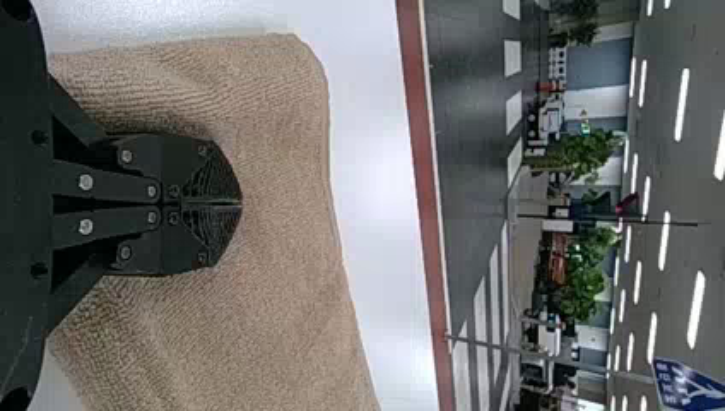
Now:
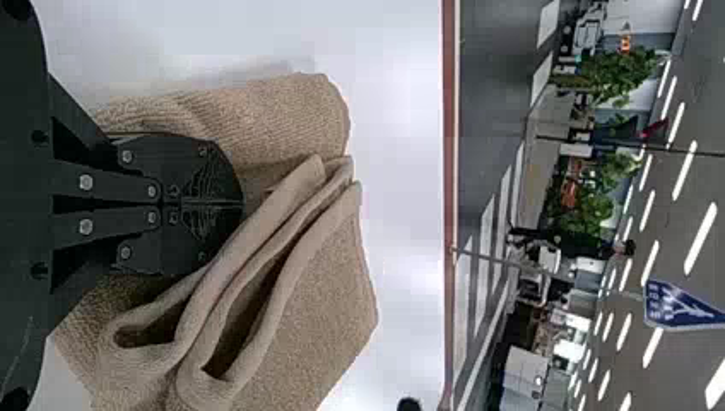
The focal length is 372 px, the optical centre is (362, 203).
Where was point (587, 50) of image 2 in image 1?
[552, 134]
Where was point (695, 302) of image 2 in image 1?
[709, 382]
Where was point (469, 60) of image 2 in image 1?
[445, 149]
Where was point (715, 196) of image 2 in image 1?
[700, 264]
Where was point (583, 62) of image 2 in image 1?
[551, 144]
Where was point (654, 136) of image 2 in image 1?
[628, 209]
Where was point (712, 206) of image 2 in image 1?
[699, 274]
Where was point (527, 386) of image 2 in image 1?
out of view
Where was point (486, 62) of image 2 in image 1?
[461, 150]
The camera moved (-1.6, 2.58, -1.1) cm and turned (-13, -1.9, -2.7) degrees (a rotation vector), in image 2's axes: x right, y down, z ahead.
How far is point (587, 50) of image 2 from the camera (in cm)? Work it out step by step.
In image 1: (552, 134)
Lens distortion: small
With the camera's turn undone = (552, 134) rotated by (13, 1.9, 2.7) degrees = (587, 49)
Disparity in y = 49 - 50 = -1 px, too small to triangulate
Estimated depth ≈ 786.2 cm
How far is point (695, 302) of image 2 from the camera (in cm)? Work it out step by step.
In image 1: (709, 382)
Lens distortion: small
With the camera's turn undone = (709, 382) rotated by (13, 1.9, 2.7) degrees = (696, 306)
Disparity in y = 306 - 302 = 4 px, too small to triangulate
Estimated depth ≈ 265.4 cm
